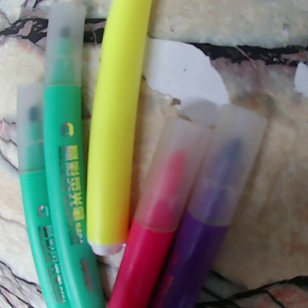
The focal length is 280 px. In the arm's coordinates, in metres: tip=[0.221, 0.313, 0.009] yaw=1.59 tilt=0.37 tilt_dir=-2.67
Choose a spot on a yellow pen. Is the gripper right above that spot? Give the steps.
Yellow pen: at (115, 122)
Going straight down, the gripper lands at: (197, 306)
Offset right in the picture ≈ -0.027 m
Offset up in the picture ≈ 0.065 m
Picture right, in the arm's axes = (cos(yaw), sin(yaw)) = (cos(1.59), sin(1.59)) = (-0.019, 1.000)
Picture up, in the arm's axes = (-sin(yaw), cos(yaw)) = (-1.000, -0.019)
Move = offset right × picture right + offset up × picture up = -0.027 × (-0.019, 1.000) + 0.065 × (-1.000, -0.019) = (-0.064, -0.028) m
Goal = tip + move = (0.221, 0.313) + (-0.064, -0.028) = (0.157, 0.285) m
Distance to move = √((-0.064)² + (-0.028)²) = 0.070 m
Lined up (within 0.02 m)? 0.070 ≥ 0.02, so no
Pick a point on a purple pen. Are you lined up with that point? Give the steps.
Purple pen: at (188, 260)
Going straight down, the gripper lands at: (197, 306)
Offset right in the picture ≈ -0.004 m
Offset up in the picture ≈ 0.020 m
Picture right, in the arm's axes = (cos(yaw), sin(yaw)) = (cos(1.59), sin(1.59)) = (-0.019, 1.000)
Picture up, in the arm's axes = (-sin(yaw), cos(yaw)) = (-1.000, -0.019)
Move = offset right × picture right + offset up × picture up = -0.004 × (-0.019, 1.000) + 0.020 × (-1.000, -0.019) = (-0.020, -0.004) m
Goal = tip + move = (0.221, 0.313) + (-0.020, -0.004) = (0.201, 0.309) m
Distance to move = √((-0.020)² + (-0.004)²) = 0.02040 m
Lined up (within 0.02 m)? 0.02040 ≥ 0.02, so no
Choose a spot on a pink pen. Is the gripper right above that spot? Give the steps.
Pink pen: at (139, 269)
Going straight down, the gripper lands at: (197, 306)
Offset right in the picture ≈ -0.020 m
Offset up in the picture ≈ 0.015 m
Picture right, in the arm's axes = (cos(yaw), sin(yaw)) = (cos(1.59), sin(1.59)) = (-0.019, 1.000)
Picture up, in the arm's axes = (-sin(yaw), cos(yaw)) = (-1.000, -0.019)
Move = offset right × picture right + offset up × picture up = -0.020 × (-0.019, 1.000) + 0.015 × (-1.000, -0.019) = (-0.015, -0.020) m
Goal = tip + move = (0.221, 0.313) + (-0.015, -0.020) = (0.206, 0.293) m
Distance to move = √((-0.015)² + (-0.020)²) = 0.025 m
Lined up (within 0.02 m)? 0.025 ≥ 0.02, so no
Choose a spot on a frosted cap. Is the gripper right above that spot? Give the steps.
Frosted cap: at (237, 155)
Going straight down, the gripper lands at: (197, 306)
Offset right in the picture ≈ 0.011 m
Offset up in the picture ≈ 0.053 m
Picture right, in the arm's axes = (cos(yaw), sin(yaw)) = (cos(1.59), sin(1.59)) = (-0.019, 1.000)
Picture up, in the arm's axes = (-sin(yaw), cos(yaw)) = (-1.000, -0.019)
Move = offset right × picture right + offset up × picture up = 0.011 × (-0.019, 1.000) + 0.053 × (-1.000, -0.019) = (-0.053, 0.010) m
Goal = tip + move = (0.221, 0.313) + (-0.053, 0.010) = (0.168, 0.323) m
Distance to move = √((-0.053)² + 0.010²) = 0.054 m
Lined up (within 0.02 m)? 0.054 ≥ 0.02, so no
